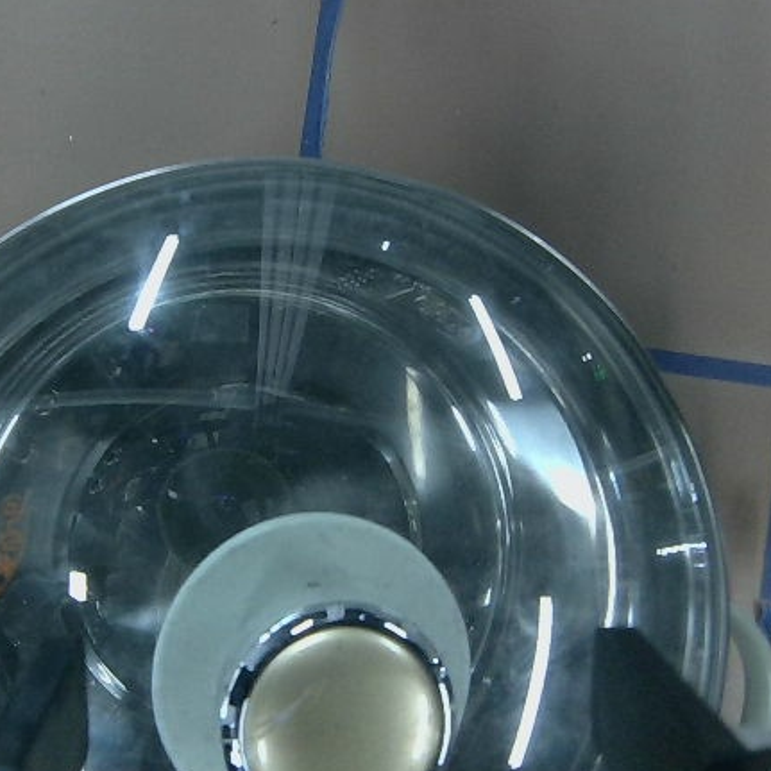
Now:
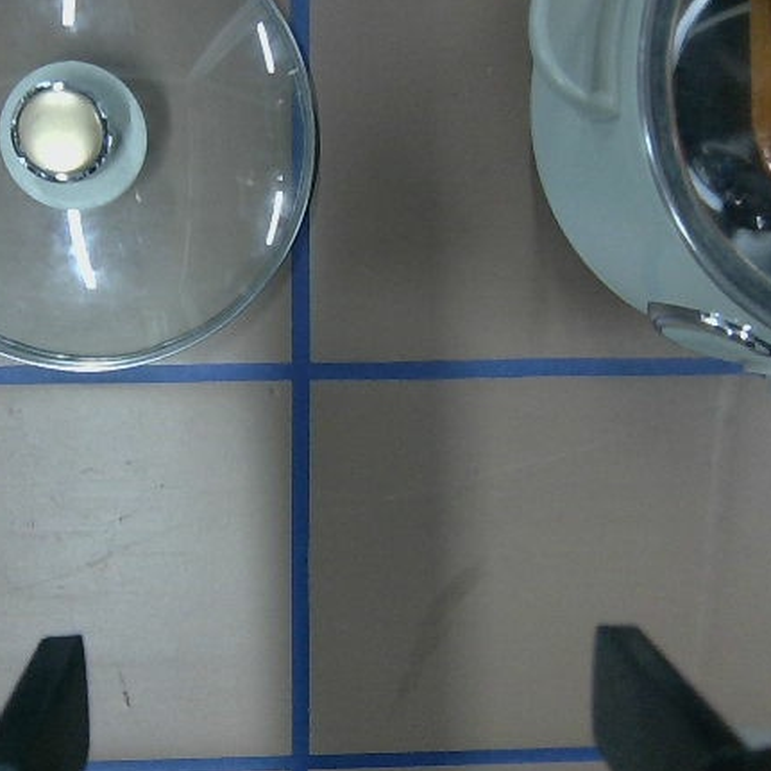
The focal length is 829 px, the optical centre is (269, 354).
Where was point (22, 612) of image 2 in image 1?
out of view
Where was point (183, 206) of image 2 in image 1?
out of view
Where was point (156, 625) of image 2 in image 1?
out of view
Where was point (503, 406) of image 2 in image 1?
out of view
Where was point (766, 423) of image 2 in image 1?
out of view
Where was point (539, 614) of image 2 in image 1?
out of view
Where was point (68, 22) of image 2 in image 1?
out of view
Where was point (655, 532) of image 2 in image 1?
out of view
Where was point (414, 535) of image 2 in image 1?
out of view
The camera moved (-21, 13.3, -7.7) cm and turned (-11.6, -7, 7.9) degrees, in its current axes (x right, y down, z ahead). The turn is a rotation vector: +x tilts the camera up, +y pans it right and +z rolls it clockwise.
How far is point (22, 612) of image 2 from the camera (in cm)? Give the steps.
Match in image 1: out of view, so can't triangulate
Estimated depth ≈ 46.7 cm
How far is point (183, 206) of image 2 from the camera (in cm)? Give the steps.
Match in image 1: out of view, so can't triangulate
Estimated depth ≈ 43.2 cm
